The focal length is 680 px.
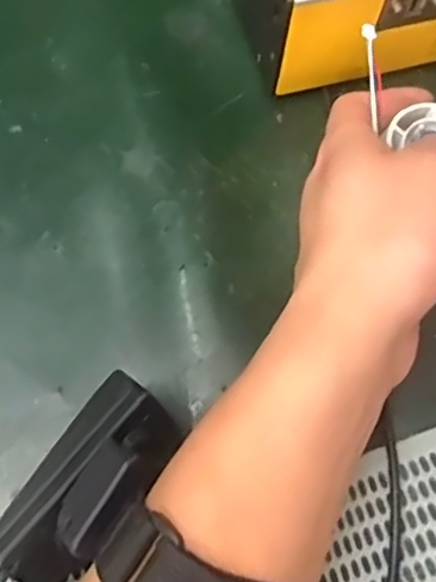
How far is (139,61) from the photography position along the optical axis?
34.4 centimetres

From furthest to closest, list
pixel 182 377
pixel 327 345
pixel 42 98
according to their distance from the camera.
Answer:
1. pixel 42 98
2. pixel 182 377
3. pixel 327 345

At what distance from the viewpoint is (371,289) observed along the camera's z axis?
223 mm

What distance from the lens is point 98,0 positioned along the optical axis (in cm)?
36.0

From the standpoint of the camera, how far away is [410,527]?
0.280m

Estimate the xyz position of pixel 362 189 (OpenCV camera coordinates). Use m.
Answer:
(0.050, -0.036, 0.232)

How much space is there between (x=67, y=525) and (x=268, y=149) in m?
0.190

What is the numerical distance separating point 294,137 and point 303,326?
14.9cm

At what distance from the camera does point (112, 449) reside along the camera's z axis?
0.239 meters

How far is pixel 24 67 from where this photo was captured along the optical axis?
0.348 m

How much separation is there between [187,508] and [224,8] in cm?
26.6

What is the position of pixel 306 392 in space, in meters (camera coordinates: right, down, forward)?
(0.027, 0.029, 0.219)

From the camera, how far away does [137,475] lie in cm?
23.7

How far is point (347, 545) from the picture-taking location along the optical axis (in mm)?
277

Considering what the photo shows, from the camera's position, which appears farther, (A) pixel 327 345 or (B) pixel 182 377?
(B) pixel 182 377

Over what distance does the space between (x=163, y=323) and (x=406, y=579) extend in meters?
0.130

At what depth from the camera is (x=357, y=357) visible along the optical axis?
0.223m

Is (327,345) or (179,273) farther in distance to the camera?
(179,273)

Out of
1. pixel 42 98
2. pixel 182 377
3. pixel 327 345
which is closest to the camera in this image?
pixel 327 345

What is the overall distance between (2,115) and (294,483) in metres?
0.230

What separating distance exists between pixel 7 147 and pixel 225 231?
0.119 meters

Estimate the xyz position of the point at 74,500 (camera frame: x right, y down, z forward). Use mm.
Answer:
(-47, 65, 239)
